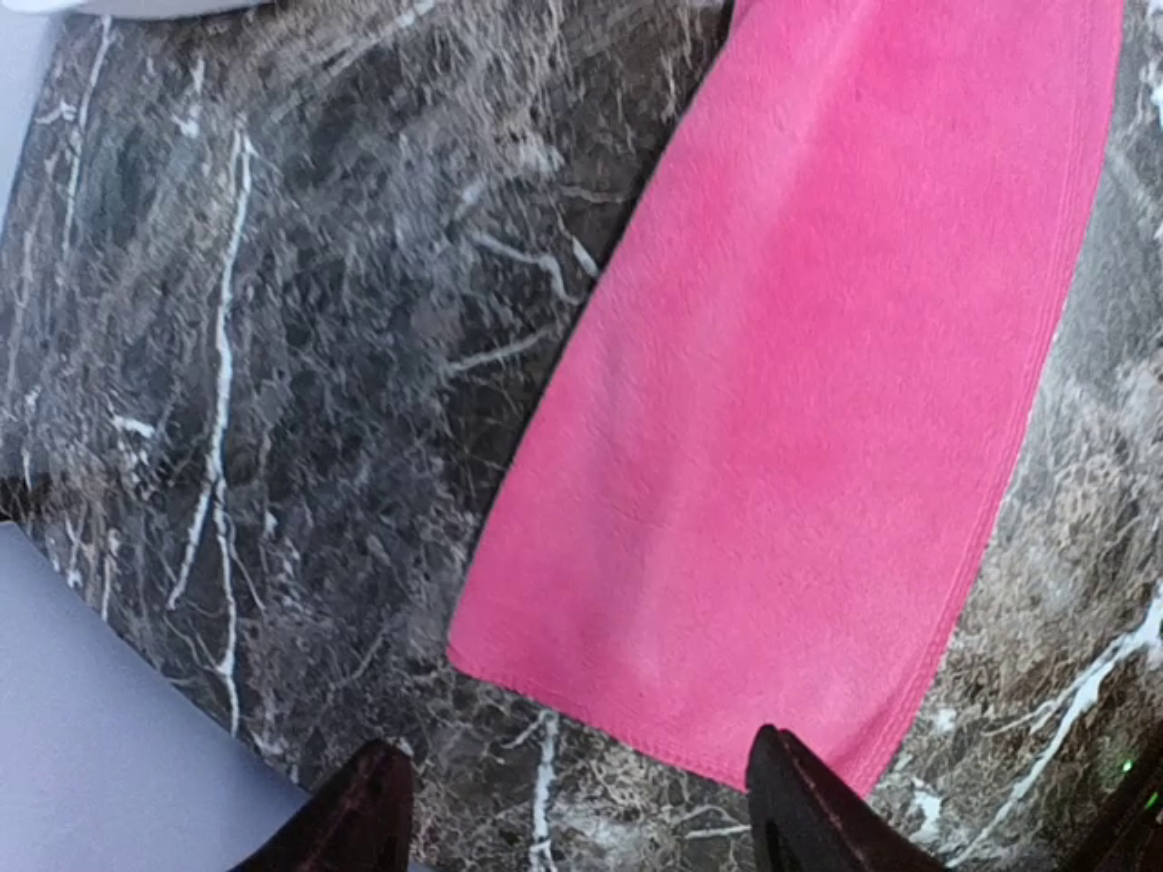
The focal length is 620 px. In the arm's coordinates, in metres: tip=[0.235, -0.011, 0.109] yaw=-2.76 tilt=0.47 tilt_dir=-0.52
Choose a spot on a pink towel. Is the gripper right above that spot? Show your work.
Pink towel: at (745, 513)
Going straight down, the gripper lands at: (672, 598)
Error right in the picture ≈ 0.022 m
Error up in the picture ≈ 0.027 m
Picture right, in the arm's axes = (cos(yaw), sin(yaw)) = (cos(-2.76), sin(-2.76)) = (-0.928, -0.372)
Picture up, in the arm's axes = (-sin(yaw), cos(yaw)) = (0.372, -0.928)
Move = error right · picture right + error up · picture up = 0.022 · (-0.928, -0.372) + 0.027 · (0.372, -0.928) = (-0.010, -0.033) m
Target = tip + move = (0.235, -0.011) + (-0.010, -0.033) = (0.225, -0.044) m
Distance to move = √((-0.010)² + (-0.033)²) = 0.034 m
Lined up (within 0.02 m)? 0.034 ≥ 0.02, so no
